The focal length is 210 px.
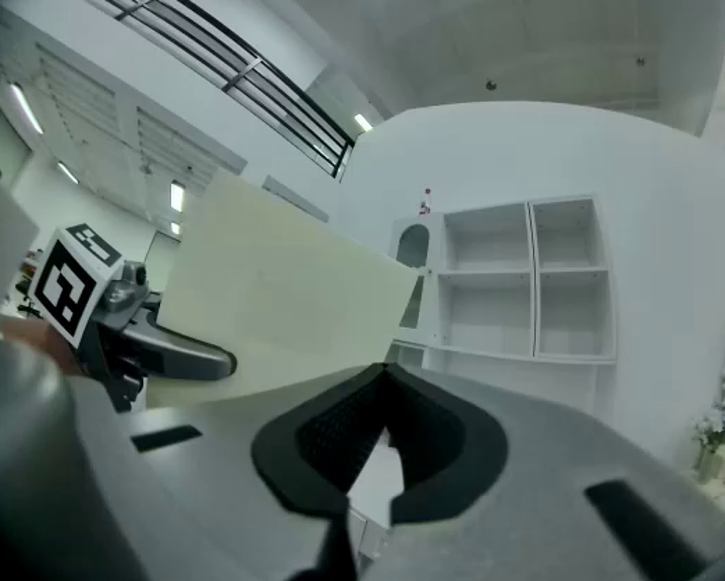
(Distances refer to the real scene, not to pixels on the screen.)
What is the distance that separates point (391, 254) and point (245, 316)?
38.03 inches

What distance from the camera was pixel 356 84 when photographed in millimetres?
2562

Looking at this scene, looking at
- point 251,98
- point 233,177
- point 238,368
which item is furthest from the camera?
point 251,98

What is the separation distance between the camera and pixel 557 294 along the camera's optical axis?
2.337 feet

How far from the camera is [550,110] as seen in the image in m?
0.816

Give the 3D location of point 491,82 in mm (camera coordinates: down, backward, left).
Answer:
(-3500, -2125, -2146)

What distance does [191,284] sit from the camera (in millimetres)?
155

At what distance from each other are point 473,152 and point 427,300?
118.9 cm

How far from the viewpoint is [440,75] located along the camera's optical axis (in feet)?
8.380

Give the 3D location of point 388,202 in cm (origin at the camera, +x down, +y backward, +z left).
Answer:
(-71.6, -160.8, -20.9)

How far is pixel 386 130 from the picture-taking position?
2060mm

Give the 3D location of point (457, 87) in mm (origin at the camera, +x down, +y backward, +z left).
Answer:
(-3750, -2574, -1687)

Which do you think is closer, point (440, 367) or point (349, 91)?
point (440, 367)

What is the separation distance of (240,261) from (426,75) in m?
4.900

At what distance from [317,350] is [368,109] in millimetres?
4278

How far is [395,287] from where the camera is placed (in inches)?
9.24

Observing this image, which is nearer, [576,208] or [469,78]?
[576,208]

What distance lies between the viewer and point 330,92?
2628 millimetres

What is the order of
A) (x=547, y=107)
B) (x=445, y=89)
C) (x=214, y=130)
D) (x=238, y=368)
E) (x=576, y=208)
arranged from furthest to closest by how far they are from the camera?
(x=445, y=89), (x=214, y=130), (x=547, y=107), (x=576, y=208), (x=238, y=368)

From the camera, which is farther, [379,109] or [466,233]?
[379,109]

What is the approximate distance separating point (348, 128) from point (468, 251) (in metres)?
3.043

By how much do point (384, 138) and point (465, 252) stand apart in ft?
6.002

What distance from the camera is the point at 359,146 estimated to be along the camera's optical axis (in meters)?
2.336
